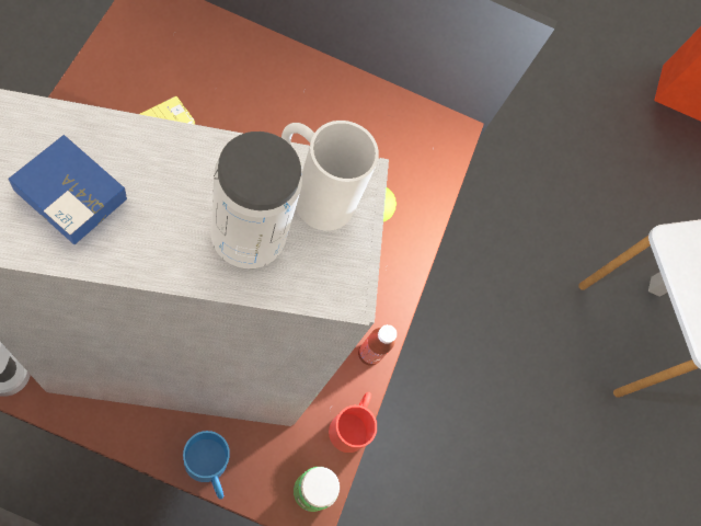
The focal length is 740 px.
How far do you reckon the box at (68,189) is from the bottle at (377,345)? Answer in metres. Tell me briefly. I get 0.72m.
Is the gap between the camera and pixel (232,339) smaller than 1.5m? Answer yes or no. Yes.
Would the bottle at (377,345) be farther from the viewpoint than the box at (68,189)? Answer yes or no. Yes.
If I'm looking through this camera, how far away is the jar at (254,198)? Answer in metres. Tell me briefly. Depth: 0.61m.
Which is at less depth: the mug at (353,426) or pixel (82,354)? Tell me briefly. That's pixel (82,354).
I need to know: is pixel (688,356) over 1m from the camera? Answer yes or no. Yes.
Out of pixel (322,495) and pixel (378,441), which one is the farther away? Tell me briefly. Pixel (378,441) is deeper.
